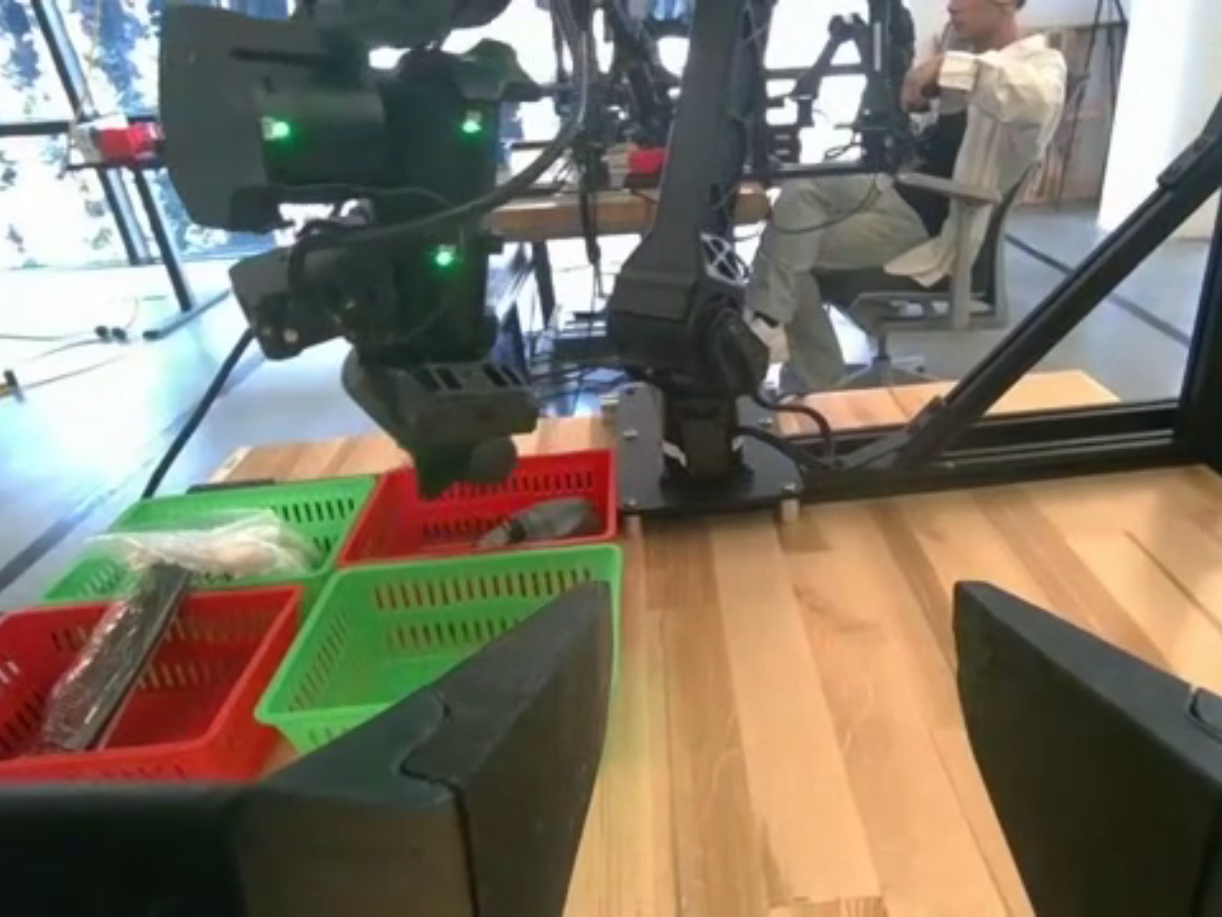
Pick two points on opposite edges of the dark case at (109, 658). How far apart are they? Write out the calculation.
True size ~ 3.2 cm
Edge pixels: (85, 643), (139, 676)
Size in the image = sqrt((139 - 85)**2 + (676 - 643)**2) = 63 px
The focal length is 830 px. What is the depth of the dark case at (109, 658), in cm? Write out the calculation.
Distance = focal length * true size / size in the image = 830 * 3.2 / 63 = 42.2 cm
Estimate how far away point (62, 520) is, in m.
2.399
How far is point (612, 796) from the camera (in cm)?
36.4
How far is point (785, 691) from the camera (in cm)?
41.4
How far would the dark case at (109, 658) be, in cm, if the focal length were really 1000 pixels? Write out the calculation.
Distance = focal length * true size / size in the image = 1000 * 3.2 / 63 = 50.8 cm
